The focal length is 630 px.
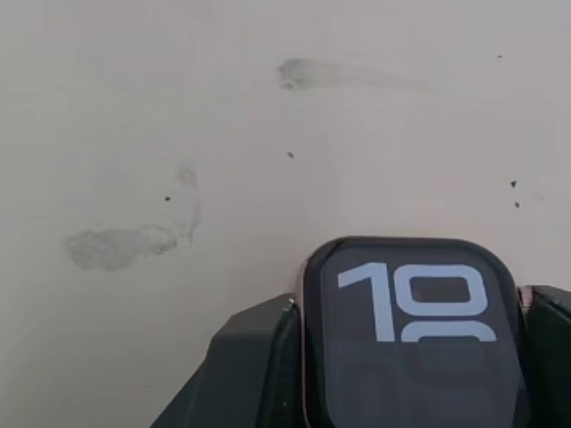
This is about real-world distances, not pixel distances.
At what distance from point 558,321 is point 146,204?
0.238 feet

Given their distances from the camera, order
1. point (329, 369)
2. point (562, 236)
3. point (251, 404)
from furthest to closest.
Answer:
point (562, 236) > point (329, 369) > point (251, 404)

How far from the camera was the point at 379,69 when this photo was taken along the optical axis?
0.134 m

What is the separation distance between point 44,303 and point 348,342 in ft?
0.167

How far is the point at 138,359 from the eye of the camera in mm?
100

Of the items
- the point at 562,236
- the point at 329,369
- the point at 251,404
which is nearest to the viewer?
the point at 251,404

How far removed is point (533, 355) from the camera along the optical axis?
0.295 ft

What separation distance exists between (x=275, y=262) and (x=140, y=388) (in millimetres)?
30

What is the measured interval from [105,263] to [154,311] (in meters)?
0.013

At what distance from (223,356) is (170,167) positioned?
0.053m

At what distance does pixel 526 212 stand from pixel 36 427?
90mm

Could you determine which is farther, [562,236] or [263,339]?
[562,236]

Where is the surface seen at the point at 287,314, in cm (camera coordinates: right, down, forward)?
(0.0, 1.4, 9.0)

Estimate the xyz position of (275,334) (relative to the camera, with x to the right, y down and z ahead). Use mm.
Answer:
(-1, 16, 81)

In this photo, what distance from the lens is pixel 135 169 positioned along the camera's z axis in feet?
0.396

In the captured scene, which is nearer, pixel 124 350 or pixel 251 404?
pixel 251 404

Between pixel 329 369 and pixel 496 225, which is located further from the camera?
pixel 496 225

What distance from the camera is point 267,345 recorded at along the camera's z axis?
0.078 m

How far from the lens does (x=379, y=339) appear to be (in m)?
0.091

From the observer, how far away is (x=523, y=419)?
8.4 cm

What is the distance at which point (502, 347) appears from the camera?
9.0 cm

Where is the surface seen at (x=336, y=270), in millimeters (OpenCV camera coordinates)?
(8, 9, 100)

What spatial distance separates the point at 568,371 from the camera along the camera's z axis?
78 millimetres
